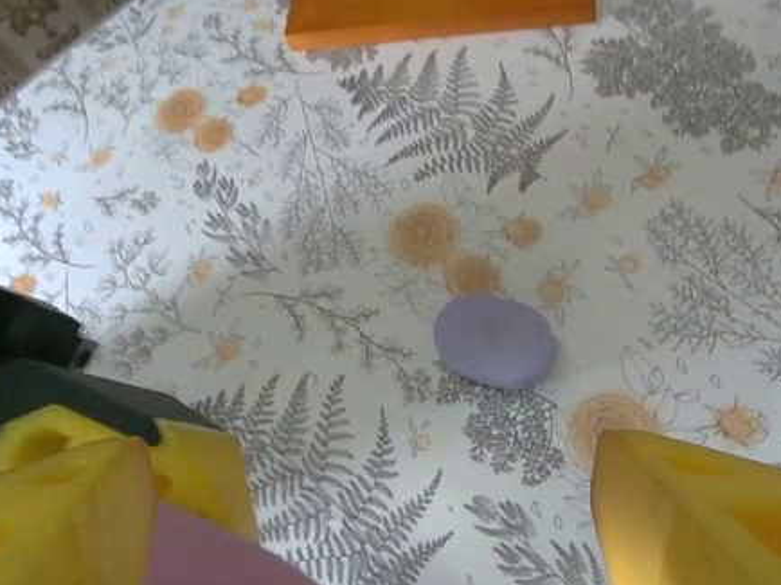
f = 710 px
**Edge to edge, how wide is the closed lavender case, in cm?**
5.9

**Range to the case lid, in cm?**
11.6

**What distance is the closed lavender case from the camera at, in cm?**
33.9

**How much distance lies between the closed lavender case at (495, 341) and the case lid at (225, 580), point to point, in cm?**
23.9

